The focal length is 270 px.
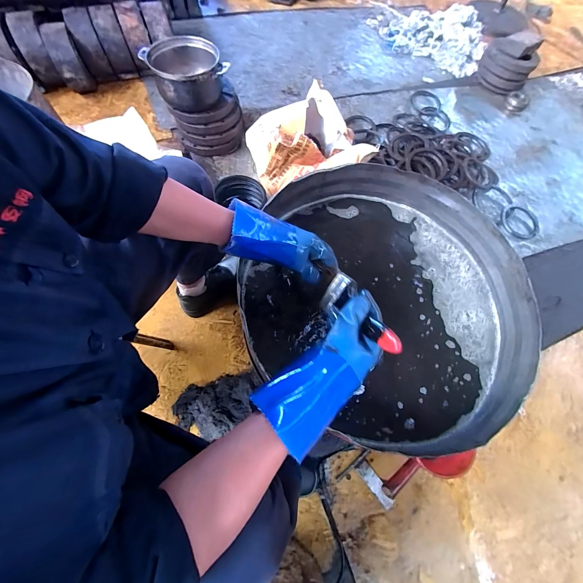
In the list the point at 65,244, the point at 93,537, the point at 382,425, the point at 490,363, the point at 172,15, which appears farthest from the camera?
the point at 172,15

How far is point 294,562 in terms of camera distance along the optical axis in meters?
0.523

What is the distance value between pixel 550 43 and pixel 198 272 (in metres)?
2.025

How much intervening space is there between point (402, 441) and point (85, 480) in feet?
1.482

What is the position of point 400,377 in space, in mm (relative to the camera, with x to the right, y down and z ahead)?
(206, 161, 512)

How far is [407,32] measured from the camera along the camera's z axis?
4.193ft

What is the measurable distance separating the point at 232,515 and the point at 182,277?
511 mm

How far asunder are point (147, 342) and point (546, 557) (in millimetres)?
1085

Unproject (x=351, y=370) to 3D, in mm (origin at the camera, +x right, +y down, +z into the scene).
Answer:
(73, 96, 329)

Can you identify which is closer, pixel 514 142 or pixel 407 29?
pixel 514 142

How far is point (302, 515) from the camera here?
642 millimetres

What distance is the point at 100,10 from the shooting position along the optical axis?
92.8cm

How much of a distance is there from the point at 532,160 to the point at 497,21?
0.876 metres

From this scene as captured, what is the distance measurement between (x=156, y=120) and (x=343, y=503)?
54.29 inches

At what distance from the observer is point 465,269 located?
60.5 cm

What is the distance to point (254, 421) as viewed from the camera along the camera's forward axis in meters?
0.305

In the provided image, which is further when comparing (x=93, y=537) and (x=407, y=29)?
(x=407, y=29)

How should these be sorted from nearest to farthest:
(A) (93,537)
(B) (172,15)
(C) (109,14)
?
1. (A) (93,537)
2. (C) (109,14)
3. (B) (172,15)

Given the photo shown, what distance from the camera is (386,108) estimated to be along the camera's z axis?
112.1 centimetres

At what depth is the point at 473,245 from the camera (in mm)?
601

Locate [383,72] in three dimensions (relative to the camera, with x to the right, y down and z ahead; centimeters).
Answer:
(41.8, -99.0, 123.1)

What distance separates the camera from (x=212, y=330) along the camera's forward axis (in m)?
0.798

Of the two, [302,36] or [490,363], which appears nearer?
[490,363]
